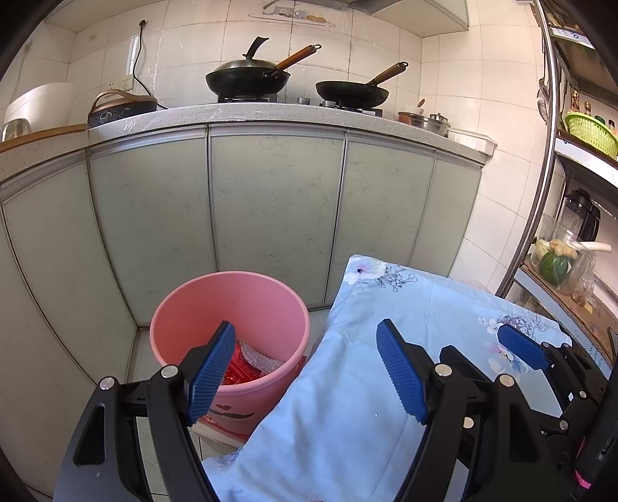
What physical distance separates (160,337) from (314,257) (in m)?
0.619

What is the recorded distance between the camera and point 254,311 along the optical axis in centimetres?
41.9

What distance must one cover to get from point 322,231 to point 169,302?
1.836ft

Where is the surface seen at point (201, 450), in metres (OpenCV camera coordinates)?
(-0.299, 0.529, 0.461)

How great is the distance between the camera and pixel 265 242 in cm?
74.3

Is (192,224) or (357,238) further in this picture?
(357,238)

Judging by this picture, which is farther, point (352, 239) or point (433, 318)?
point (352, 239)

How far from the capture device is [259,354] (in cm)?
41.7

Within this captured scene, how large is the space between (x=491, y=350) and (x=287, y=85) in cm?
126.9

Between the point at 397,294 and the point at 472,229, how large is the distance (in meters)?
0.938

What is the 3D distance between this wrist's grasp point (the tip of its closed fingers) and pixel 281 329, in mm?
283

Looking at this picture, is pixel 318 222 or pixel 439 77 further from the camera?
pixel 439 77

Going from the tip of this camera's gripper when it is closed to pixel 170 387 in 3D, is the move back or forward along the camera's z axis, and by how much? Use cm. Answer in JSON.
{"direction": "back", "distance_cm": 6.5}

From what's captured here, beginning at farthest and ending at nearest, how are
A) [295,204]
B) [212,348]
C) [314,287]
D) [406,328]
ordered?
1. [314,287]
2. [295,204]
3. [406,328]
4. [212,348]

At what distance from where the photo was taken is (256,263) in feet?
2.532

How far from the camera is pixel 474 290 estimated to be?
0.392m

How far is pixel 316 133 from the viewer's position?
1.984 ft

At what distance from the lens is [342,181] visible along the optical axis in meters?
0.709

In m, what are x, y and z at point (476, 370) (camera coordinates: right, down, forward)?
(0.099, 0.063, 0.102)

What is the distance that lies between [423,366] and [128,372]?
0.912 meters

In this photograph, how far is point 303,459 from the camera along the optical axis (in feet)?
0.536

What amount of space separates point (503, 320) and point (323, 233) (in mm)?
597

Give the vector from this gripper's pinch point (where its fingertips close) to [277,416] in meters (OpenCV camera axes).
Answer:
(-0.030, 0.118, 0.070)

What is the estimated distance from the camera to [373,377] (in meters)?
0.254

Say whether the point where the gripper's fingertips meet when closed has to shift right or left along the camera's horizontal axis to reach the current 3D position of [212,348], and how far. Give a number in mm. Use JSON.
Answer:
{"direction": "left", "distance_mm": 41}

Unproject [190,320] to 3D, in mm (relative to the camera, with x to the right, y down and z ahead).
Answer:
(-197, 98, 359)

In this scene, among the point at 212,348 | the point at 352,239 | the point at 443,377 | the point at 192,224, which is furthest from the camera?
the point at 352,239
